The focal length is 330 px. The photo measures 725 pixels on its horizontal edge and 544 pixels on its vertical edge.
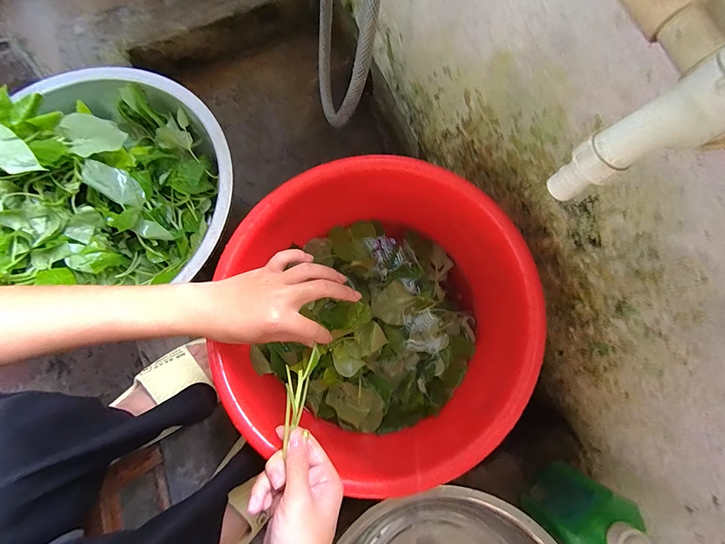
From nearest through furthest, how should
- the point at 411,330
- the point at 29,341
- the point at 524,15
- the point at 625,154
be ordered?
the point at 625,154
the point at 29,341
the point at 524,15
the point at 411,330

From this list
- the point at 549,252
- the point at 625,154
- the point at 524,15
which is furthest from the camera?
the point at 549,252

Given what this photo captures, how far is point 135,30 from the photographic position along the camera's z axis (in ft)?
2.313

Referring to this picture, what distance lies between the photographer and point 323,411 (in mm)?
444

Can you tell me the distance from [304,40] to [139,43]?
358 millimetres

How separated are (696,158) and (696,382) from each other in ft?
0.639

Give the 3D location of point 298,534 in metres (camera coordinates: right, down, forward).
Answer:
(-0.045, 0.183, 0.232)

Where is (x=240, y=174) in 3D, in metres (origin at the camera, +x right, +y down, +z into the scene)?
(-0.287, -0.228, 0.781)

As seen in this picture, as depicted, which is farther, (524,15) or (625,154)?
(524,15)

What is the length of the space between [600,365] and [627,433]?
87 millimetres

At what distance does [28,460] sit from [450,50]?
0.569 m

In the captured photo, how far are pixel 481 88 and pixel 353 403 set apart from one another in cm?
43.5

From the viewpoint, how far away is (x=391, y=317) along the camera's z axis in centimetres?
47.2

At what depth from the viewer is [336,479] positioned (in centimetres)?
27.1

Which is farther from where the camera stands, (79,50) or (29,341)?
(79,50)

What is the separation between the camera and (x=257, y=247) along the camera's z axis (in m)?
0.384

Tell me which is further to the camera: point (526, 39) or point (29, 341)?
point (526, 39)

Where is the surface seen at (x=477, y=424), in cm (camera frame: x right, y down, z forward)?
(11.7, 15.5, 33.9)

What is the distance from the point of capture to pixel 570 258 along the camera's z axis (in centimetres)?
37.9

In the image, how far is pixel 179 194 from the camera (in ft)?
1.858

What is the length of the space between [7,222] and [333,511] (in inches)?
21.28

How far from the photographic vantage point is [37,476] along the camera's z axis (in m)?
0.194

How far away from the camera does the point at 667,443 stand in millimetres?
352
